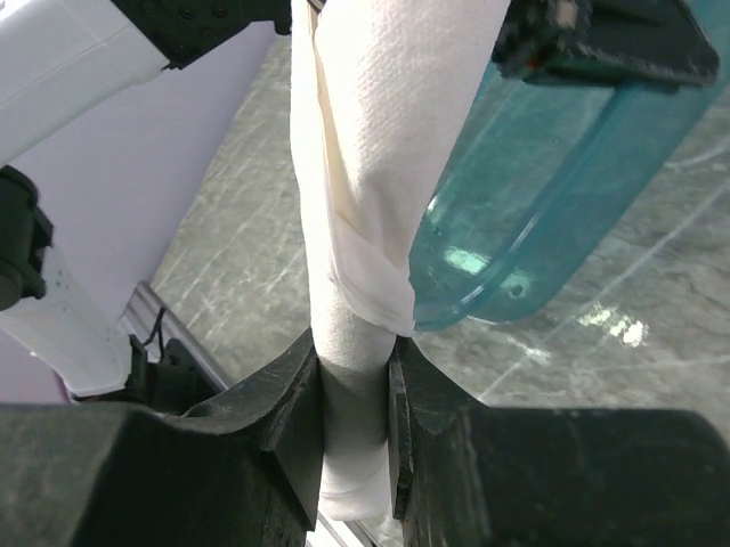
1. In this picture, how far from the camera is the rolled napkin at column 365, row 160, in cm? Return JSON.
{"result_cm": 9.3}
2. How far away from the viewer does point column 139, row 40 sit, in cm? Return JSON.
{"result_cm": 19.8}
3. From the camera's point of view, how much farther is point column 15, row 327 than point column 534, row 410, in cm? Return JSON.
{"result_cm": 32.6}
4. Which has the larger depth value, point column 449, row 130 or point column 492, row 366? Return JSON.
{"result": "point column 492, row 366"}
5. Range to point column 203, row 123, in cm? Return JSON.
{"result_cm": 77.3}
